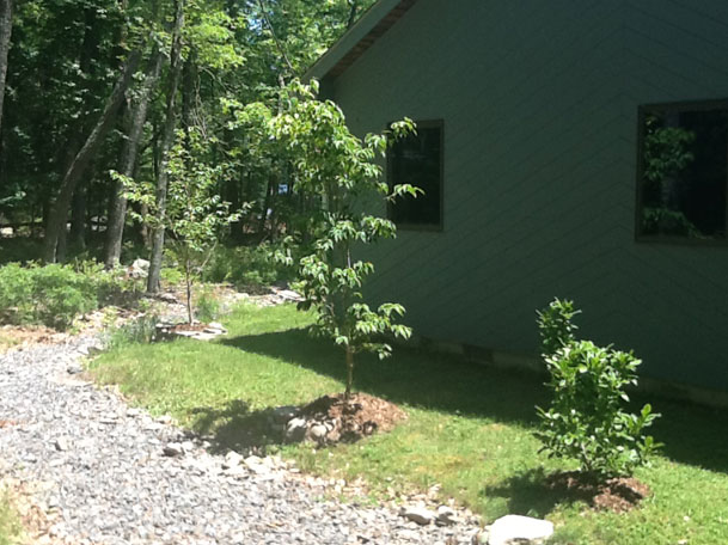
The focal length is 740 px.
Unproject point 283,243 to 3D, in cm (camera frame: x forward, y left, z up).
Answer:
(668, 73, 27)

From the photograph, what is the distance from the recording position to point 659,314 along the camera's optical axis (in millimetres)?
7231

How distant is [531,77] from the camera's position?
8.26 m

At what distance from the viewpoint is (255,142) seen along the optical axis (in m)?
17.0

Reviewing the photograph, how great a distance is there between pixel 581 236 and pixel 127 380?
5.40 meters

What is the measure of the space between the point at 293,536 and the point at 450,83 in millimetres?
6174

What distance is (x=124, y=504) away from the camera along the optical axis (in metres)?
5.18

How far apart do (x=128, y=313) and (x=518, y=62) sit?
869cm

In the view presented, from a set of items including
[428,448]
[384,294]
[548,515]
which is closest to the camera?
[548,515]

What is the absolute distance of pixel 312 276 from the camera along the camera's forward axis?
254 inches

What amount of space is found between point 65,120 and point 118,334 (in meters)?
12.7

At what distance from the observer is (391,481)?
18.2ft

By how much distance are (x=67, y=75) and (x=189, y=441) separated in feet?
55.2

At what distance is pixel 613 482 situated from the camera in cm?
495

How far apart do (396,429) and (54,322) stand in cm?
753

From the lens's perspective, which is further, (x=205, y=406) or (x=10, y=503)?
(x=205, y=406)

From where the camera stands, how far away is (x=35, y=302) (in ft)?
39.2

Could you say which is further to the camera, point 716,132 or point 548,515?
point 716,132

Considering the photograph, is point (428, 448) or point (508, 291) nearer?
point (428, 448)

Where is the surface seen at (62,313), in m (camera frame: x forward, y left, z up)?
(11.83, 4.84, -0.66)

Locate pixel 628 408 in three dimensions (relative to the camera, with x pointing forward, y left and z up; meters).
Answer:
(7.10, -2.54, -1.31)

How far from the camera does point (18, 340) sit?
10903 millimetres

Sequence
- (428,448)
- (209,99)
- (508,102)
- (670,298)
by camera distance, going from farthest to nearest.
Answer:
(209,99) → (508,102) → (670,298) → (428,448)
